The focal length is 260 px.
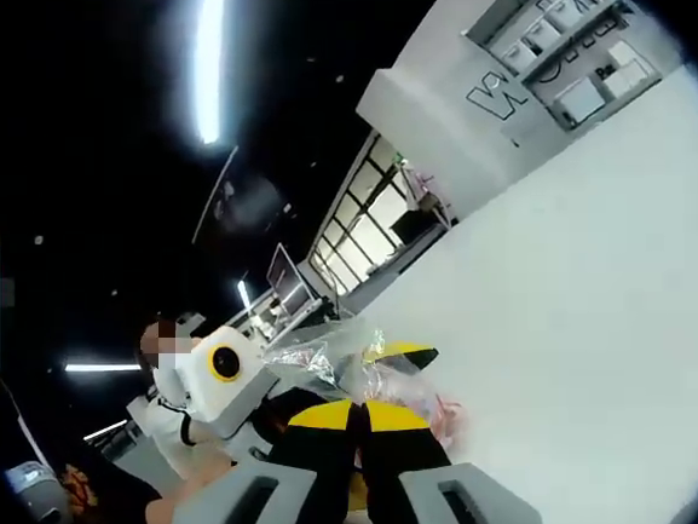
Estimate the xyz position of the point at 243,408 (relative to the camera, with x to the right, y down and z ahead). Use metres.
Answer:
(-0.076, 0.103, 0.149)

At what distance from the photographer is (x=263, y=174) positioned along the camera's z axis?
2.739 feet

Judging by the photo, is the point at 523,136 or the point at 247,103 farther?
the point at 247,103

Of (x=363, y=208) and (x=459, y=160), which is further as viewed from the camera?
(x=363, y=208)

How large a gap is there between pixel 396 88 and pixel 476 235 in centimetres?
257.2

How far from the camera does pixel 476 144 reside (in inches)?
83.51

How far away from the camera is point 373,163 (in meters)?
4.066

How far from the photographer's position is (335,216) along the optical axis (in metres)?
5.462

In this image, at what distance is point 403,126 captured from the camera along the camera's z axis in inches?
102.82

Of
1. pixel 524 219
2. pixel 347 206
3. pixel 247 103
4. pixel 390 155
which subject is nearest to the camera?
pixel 524 219

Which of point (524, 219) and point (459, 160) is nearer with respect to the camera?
point (524, 219)

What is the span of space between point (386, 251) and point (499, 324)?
476.6 cm

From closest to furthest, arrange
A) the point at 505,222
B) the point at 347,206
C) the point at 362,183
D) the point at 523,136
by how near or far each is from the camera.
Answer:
the point at 505,222 → the point at 523,136 → the point at 362,183 → the point at 347,206

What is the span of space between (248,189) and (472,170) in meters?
2.293

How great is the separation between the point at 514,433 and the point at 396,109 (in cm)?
310.8

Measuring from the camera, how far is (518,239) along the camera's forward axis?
0.334 metres

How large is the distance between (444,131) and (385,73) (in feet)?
3.204

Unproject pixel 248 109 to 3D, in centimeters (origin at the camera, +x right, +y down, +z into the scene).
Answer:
(-106.3, -165.6, 222.3)

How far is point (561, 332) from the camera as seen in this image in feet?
0.382

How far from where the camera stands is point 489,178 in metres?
2.210

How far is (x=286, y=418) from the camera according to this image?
0.548ft

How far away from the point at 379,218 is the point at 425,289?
4.246m

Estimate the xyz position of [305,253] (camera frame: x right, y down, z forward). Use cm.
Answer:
(-106.8, -21.4, 620.9)
